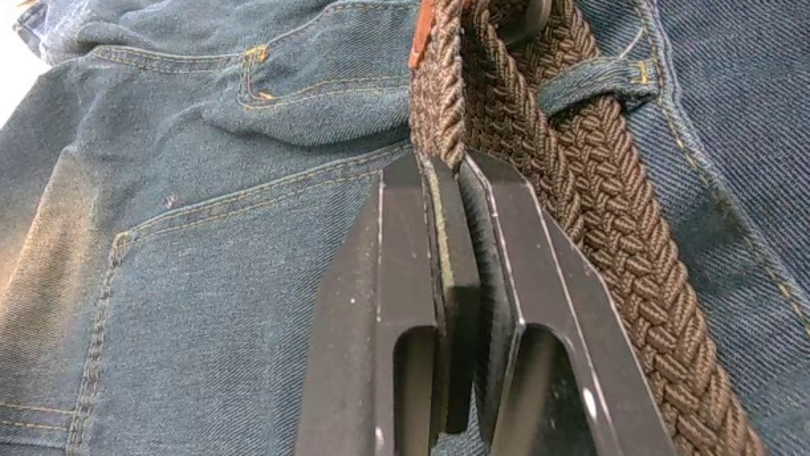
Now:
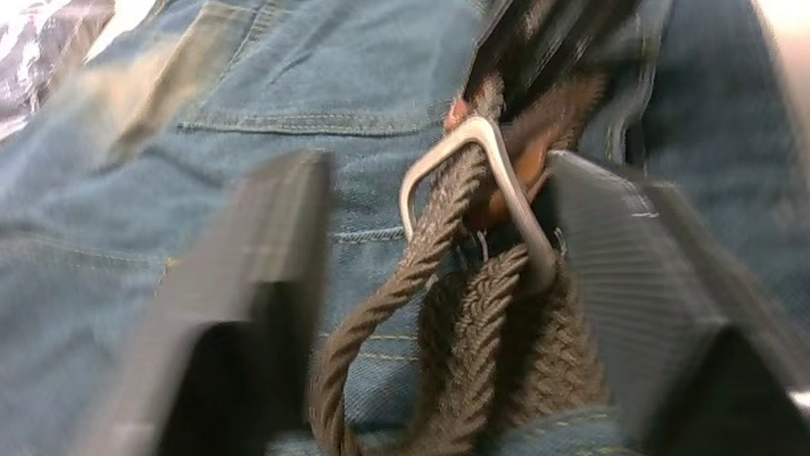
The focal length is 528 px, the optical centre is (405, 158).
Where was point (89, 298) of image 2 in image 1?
[186, 90]
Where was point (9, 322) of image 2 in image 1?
[127, 116]
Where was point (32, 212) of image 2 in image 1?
[121, 29]
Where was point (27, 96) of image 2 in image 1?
out of view
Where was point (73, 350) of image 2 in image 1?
[183, 129]
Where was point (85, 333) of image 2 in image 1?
[192, 116]
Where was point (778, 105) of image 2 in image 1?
out of view
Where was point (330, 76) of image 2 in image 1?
out of view
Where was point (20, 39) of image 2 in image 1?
out of view
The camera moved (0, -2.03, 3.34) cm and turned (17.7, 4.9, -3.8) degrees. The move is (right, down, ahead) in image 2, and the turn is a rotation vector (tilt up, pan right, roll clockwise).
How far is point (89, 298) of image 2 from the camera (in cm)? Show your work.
Match in image 1: (186, 90)
Lens distortion: small
Corrected for the turn = (186, 90) rotated by (-17.7, -4.9, 3.8) degrees = (129, 238)
Shift in y = 238 − 298 = -60 px
Pixels from centre = 238 − 158 = 80 px
Depth = (focal length × move down − pixels from centre × move ahead) / shift = (528 × (-2.03) − 80 × 3.34) / (-60) = (-1071.84 − 267.2) / (-60) = -1339.04 / (-60) = 22.3 cm
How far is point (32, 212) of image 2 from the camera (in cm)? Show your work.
Match in image 1: (121, 29)
Lens distortion: small
Corrected for the turn = (121, 29) rotated by (-17.7, -4.9, 3.8) degrees = (74, 172)
Shift in x = 74 − 32 = 42 px
Pixels from centre = 74 − 405 = -331 px
Depth = (focal length × move right − pixels from centre × move ahead) / shift = (528 × 0 − (-331) × 3.34) / 42 = (0 − (-1105.54)) / 42 = 1105.54 / 42 = 26.3 cm
